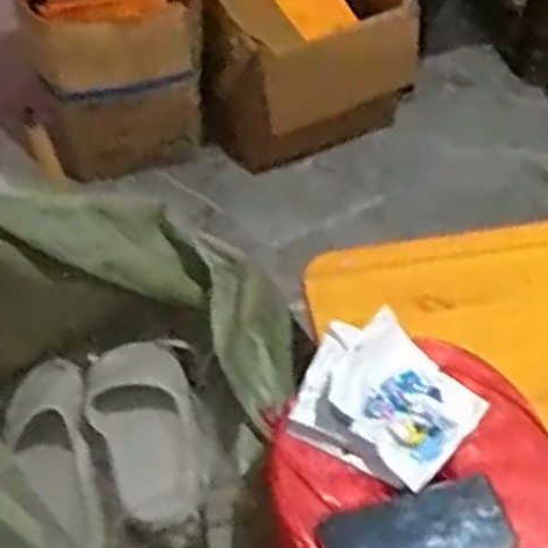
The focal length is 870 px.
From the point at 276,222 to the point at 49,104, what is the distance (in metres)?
0.59

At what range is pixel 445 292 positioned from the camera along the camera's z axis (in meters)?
1.10

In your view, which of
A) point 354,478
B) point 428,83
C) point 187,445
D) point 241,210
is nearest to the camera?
point 354,478

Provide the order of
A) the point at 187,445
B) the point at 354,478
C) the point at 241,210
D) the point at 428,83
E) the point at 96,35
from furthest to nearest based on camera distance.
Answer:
the point at 428,83, the point at 241,210, the point at 96,35, the point at 187,445, the point at 354,478

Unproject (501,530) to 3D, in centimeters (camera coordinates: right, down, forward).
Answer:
(20.4, 22.9, 76.5)

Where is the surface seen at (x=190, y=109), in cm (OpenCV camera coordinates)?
(-19.5, -38.5, 205.3)

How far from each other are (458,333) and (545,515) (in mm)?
315

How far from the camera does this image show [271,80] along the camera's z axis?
1.94 metres

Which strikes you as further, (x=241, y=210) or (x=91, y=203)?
(x=241, y=210)

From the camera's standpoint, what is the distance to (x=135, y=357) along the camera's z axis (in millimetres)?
1110

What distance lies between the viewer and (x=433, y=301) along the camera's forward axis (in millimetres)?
1082

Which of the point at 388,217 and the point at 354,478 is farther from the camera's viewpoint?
the point at 388,217

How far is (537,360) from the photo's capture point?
104.9cm

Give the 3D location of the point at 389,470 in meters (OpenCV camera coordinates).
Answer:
(0.105, 0.178, 0.780)

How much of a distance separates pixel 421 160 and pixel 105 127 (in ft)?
2.48

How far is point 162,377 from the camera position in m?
1.05

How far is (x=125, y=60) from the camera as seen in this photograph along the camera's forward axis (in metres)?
1.95

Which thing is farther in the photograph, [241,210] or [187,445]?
[241,210]

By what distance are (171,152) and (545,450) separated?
1.47 m

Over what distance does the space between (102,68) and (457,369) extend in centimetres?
135.6

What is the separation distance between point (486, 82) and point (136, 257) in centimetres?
165.4

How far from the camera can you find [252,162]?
211.1 cm

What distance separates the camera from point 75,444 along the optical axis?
3.232 feet
